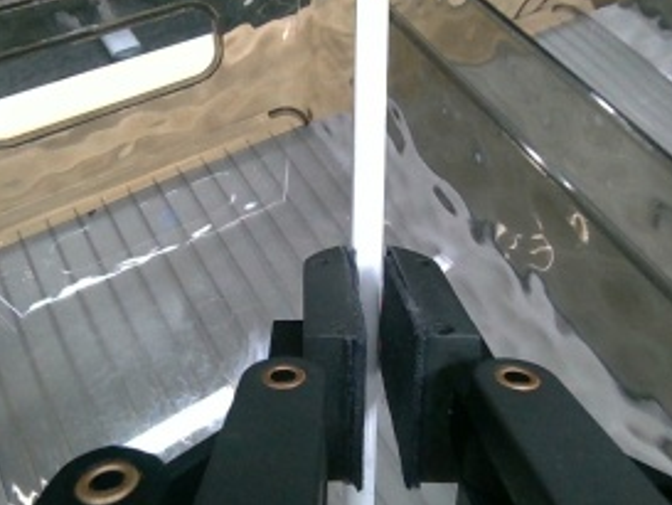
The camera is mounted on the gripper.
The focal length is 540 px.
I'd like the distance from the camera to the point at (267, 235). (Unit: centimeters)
19.8 cm

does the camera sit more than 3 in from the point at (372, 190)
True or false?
True

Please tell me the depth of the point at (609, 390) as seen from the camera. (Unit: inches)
5.6 in

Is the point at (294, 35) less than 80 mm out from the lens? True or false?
False

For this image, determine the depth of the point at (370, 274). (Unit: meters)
0.109 m

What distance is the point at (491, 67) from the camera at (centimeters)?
17.1 cm

